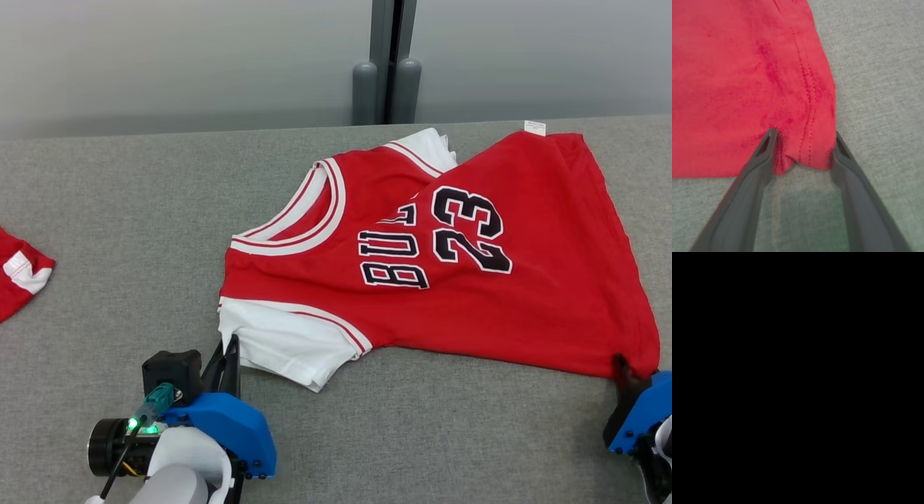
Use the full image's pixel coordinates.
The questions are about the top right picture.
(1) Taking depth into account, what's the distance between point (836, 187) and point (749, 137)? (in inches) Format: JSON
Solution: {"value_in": 2.2}
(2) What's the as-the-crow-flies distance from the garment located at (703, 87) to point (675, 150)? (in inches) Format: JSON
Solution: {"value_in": 1.7}
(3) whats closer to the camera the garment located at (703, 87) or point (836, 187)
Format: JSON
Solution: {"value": "point (836, 187)"}
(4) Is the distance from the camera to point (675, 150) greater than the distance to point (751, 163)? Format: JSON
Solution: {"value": true}
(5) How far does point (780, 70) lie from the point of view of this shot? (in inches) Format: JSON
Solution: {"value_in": 4.4}
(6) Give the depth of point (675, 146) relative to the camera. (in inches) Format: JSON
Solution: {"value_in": 4.1}
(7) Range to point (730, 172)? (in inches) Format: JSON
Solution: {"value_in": 3.9}
